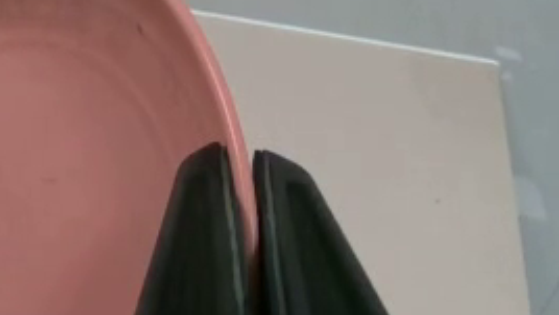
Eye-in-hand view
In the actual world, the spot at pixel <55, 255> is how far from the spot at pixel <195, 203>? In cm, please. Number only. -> 6.2
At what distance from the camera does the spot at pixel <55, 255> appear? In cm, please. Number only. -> 15.1
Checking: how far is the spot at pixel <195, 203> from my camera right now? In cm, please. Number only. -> 10.5
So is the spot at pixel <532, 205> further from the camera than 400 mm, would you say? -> yes
